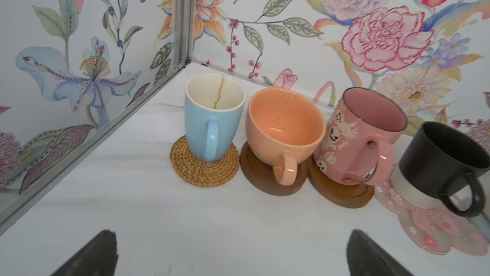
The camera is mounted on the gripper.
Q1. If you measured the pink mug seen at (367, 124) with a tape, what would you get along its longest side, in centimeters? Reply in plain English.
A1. The maximum extent of the pink mug seen at (367, 124) is roughly 13.6 cm.

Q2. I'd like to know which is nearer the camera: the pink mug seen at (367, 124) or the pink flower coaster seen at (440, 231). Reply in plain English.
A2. In this photo, of the pink mug seen at (367, 124) and the pink flower coaster seen at (440, 231), the one closer to the camera is the pink mug.

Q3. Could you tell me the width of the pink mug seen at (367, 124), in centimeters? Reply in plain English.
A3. The pink mug seen at (367, 124) is approximately 9.1 cm in width.

